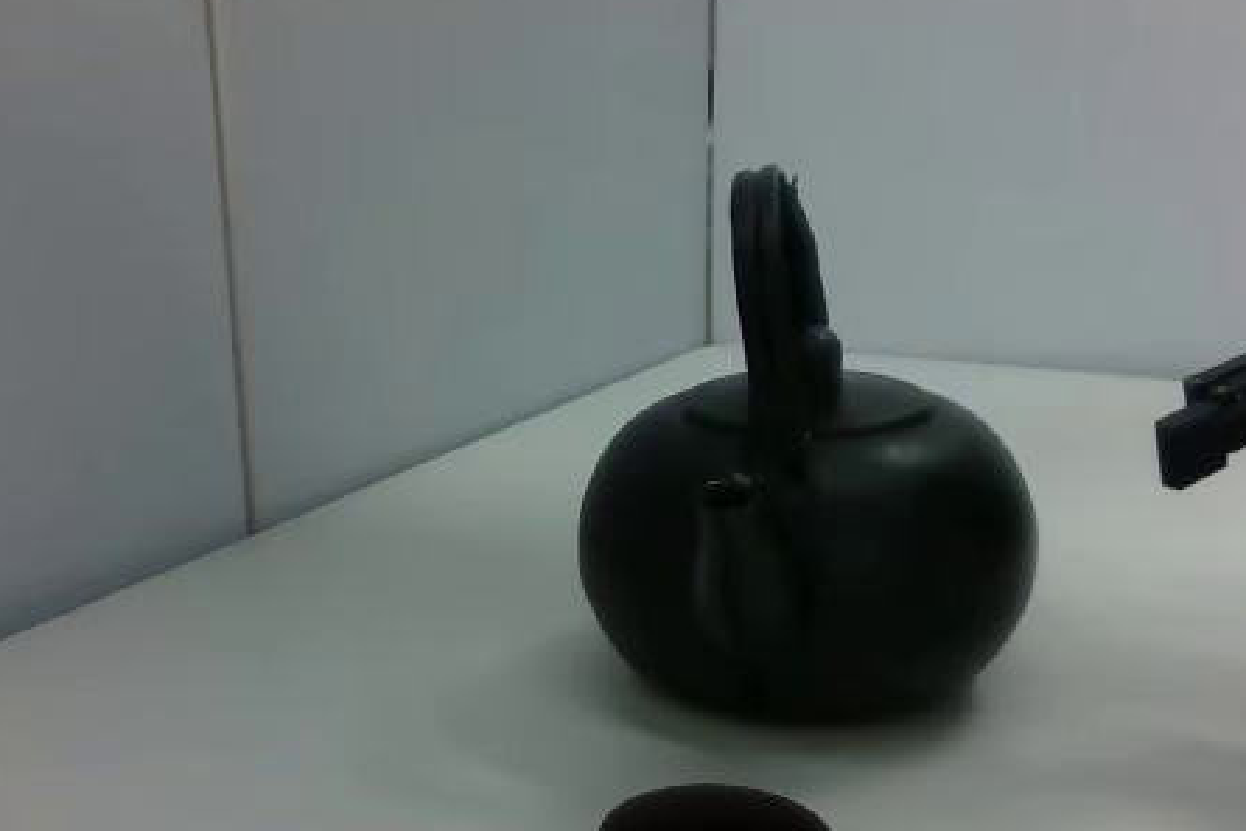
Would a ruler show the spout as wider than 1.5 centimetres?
yes
